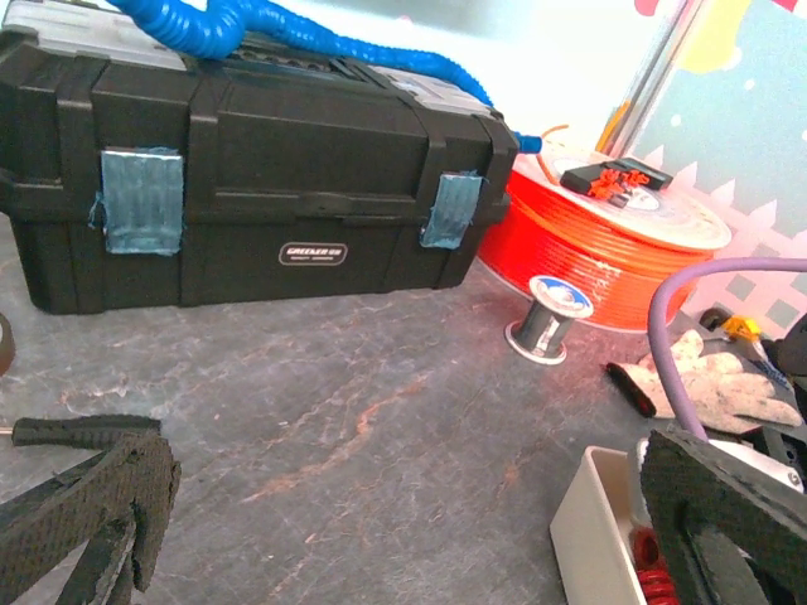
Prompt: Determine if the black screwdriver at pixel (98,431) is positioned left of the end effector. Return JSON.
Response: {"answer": true}

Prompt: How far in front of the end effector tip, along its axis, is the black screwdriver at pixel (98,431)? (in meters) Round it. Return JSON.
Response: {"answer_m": 0.15}

